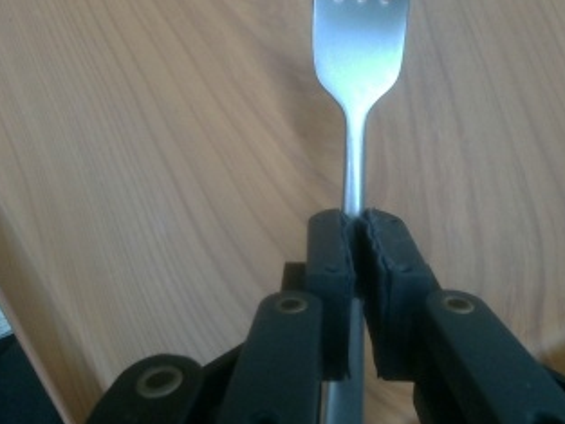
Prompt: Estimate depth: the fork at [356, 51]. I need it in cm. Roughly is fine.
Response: 9

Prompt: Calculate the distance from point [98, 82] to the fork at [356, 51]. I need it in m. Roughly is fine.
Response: 0.09

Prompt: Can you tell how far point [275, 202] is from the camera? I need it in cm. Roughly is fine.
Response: 13

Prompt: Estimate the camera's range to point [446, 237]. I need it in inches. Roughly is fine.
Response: 5

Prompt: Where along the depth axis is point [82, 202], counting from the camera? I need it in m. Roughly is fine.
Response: 0.14

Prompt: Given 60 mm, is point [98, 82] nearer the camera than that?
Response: No.

